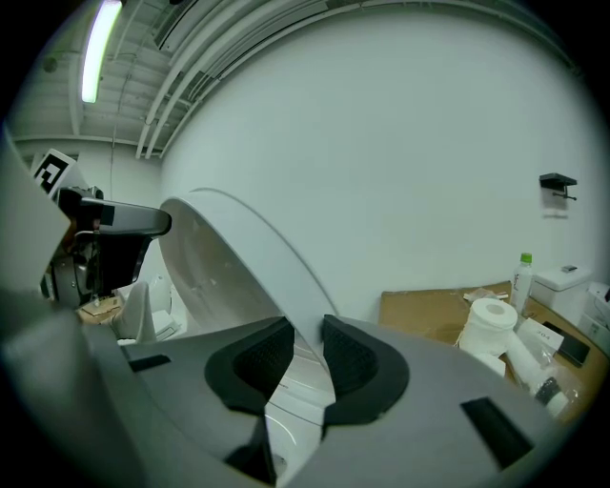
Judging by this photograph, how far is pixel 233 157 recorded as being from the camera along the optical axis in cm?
78.5

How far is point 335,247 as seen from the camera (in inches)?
22.73

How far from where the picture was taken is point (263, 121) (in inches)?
26.06

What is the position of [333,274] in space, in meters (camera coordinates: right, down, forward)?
(0.113, 0.128, 0.595)

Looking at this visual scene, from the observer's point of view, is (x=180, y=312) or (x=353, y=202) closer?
(x=353, y=202)

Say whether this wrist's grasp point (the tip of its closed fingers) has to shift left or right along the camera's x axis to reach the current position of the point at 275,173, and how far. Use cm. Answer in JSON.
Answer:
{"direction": "left", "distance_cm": 14.4}

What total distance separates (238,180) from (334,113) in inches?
24.85

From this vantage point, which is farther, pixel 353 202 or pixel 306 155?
pixel 306 155

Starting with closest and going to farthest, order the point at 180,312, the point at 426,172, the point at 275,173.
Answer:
1. the point at 426,172
2. the point at 275,173
3. the point at 180,312

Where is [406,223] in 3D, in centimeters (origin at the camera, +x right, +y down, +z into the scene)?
(35.7, -7.6, 45.0)

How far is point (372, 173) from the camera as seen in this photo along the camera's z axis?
48.0 centimetres

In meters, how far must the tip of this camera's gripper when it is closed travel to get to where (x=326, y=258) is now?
0.50

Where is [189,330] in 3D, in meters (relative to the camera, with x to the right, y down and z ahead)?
(-0.758, 0.553, 0.693)

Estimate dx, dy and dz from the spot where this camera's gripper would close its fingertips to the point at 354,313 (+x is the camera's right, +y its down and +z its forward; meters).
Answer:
(0.213, 0.242, 0.465)

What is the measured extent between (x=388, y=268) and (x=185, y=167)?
76.75 inches

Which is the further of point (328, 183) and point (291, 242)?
point (291, 242)

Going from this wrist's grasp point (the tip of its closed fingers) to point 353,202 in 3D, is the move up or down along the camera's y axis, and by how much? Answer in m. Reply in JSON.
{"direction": "up", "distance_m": 0.216}

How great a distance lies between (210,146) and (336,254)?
128.6 cm

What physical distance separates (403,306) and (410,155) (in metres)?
0.53

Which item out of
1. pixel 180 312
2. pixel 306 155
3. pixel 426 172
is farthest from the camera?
pixel 180 312

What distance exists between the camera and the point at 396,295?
0.45 m

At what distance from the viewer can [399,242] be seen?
468 mm

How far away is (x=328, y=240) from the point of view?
58.8 centimetres

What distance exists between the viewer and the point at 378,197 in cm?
48.3

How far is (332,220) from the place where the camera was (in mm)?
571

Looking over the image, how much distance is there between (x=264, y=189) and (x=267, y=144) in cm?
25.4

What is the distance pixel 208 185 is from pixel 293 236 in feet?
2.83
